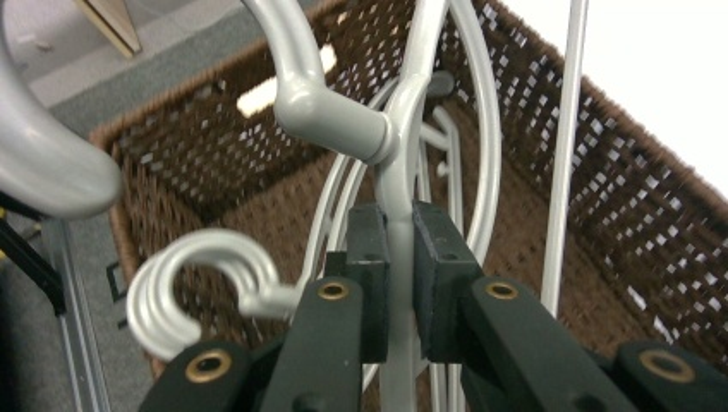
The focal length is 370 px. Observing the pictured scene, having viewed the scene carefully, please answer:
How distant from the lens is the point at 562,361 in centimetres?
5.2

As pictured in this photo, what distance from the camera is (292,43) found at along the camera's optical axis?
0.271ft

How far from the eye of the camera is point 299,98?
0.251 ft

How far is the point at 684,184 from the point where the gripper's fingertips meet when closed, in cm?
15.1

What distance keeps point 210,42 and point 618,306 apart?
1.567 metres

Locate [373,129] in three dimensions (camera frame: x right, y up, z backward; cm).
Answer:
(0.2, 1.7, -8.3)

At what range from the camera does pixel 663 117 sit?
30.7 cm

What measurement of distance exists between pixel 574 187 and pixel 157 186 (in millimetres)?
290

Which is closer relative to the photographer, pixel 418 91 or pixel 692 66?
pixel 418 91

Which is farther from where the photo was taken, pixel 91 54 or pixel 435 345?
pixel 91 54

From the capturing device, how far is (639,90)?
0.321 metres

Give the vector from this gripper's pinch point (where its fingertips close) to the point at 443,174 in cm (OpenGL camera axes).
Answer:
(5.6, 3.2, -19.4)

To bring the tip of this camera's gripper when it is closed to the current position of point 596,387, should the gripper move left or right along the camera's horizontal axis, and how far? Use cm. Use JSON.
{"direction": "right", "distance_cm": 1.9}

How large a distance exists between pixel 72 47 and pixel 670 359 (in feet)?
7.210

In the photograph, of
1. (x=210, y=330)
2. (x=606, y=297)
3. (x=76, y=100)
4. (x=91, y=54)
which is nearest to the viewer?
(x=210, y=330)

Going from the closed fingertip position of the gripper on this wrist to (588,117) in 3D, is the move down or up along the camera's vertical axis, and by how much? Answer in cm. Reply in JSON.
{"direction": "up", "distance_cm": 5.5}

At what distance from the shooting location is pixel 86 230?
4.011 ft

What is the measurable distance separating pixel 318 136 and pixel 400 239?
0.104 feet

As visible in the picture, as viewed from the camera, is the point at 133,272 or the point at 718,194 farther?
the point at 133,272

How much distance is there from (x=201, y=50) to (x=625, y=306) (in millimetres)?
1556

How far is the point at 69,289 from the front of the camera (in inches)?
43.41

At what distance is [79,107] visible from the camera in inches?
54.59

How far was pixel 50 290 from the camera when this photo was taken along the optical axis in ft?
3.548

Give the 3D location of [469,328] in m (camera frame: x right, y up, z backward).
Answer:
(0.021, -0.024, -0.071)

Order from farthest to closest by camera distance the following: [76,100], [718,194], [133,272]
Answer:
1. [76,100]
2. [133,272]
3. [718,194]

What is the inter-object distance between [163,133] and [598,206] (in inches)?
11.32

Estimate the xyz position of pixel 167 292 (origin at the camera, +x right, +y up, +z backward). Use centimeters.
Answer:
(-9.6, -4.3, -18.2)
